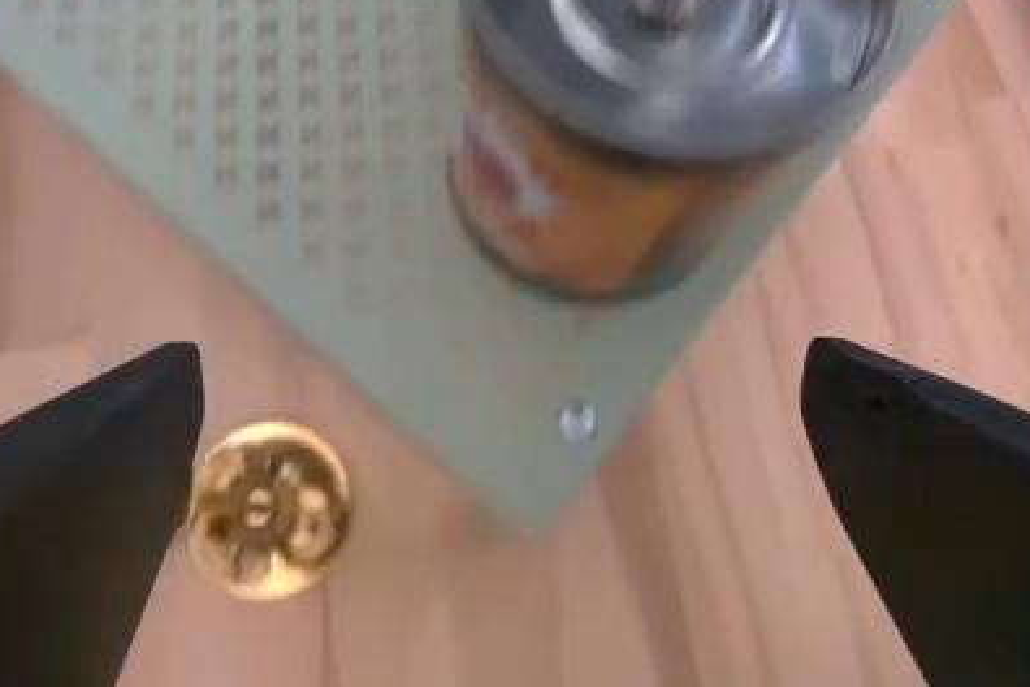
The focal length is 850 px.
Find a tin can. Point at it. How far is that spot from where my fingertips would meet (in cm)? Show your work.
Where the fingertips would meet: at (511, 380), depth: about 10.9 cm
Tin can: at (633, 113), depth: about 13.7 cm
Ahead = object depth - fingertip depth = 13.7 - 10.9 = 2.8 cm
Right of the fingertips: about 2.3 cm
Down from the fingertips: about -3.8 cm
Straight-line distance = sqrt(ahead^2 + right^2 + down^2) = sqrt(2.8^2 + 2.3^2 + (-3.8)^2) = 5.3 cm
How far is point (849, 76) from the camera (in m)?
0.14
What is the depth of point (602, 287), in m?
0.20
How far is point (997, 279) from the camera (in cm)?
37.9
